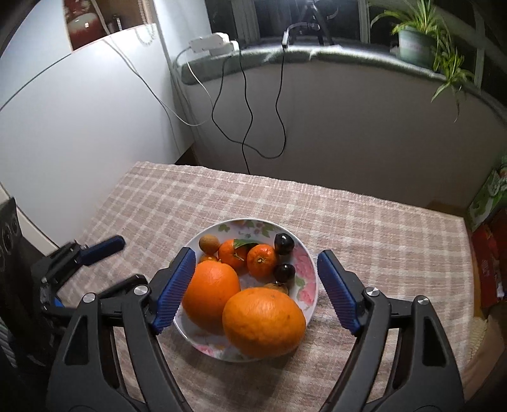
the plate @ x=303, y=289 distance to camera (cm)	19.5
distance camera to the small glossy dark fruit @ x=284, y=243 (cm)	21.4
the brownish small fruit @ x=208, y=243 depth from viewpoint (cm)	23.2
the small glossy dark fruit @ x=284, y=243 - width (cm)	2.3
